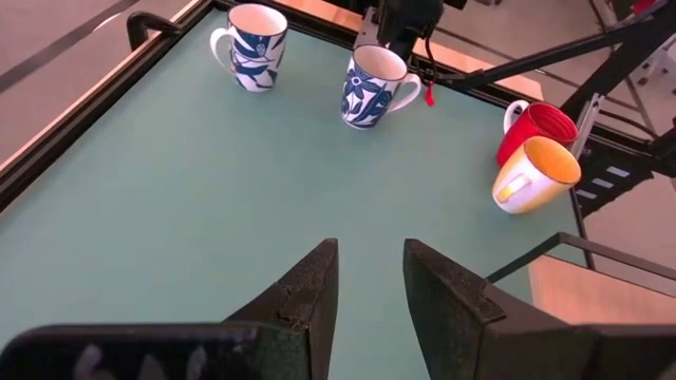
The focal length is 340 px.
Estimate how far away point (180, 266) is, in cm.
37.3
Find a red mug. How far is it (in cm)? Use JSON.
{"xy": [541, 120], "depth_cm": 56.4}
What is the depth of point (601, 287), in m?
0.305
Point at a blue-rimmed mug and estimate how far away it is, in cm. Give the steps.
Location: (257, 22)
Edges: (212, 35), (282, 55)
Size in pixels = √((282 − 212)² + (55 − 35)²) = 73 px
Real size ≈ 10.1 cm
Depth = focal length × real size ÷ size in pixels = 340 × 10.1 ÷ 73 = 47.0 cm
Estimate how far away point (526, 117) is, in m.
0.542
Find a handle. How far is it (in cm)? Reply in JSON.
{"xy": [520, 105], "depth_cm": 58.8}
